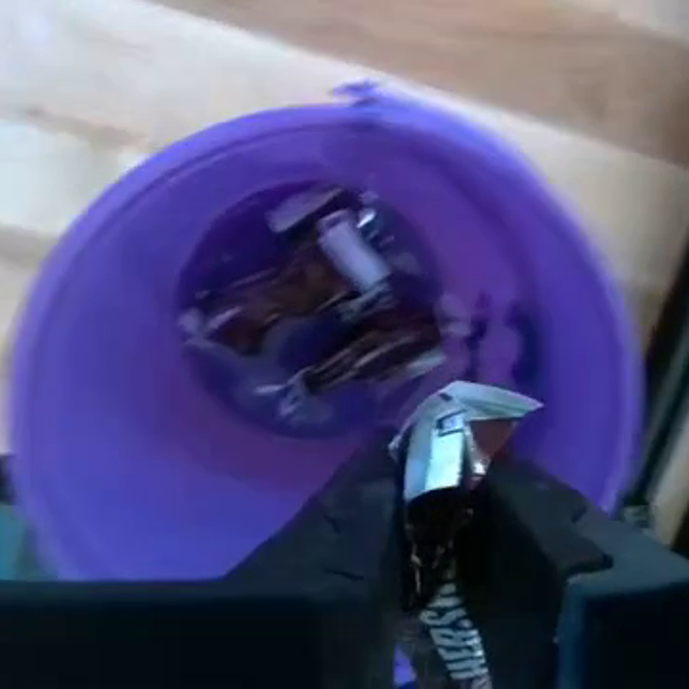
The axial distance from the jaws to the purple bowl located at (324, 345) is 4.7in.
Relative to the end effector, the purple bowl located at (324, 345) falls on the left.
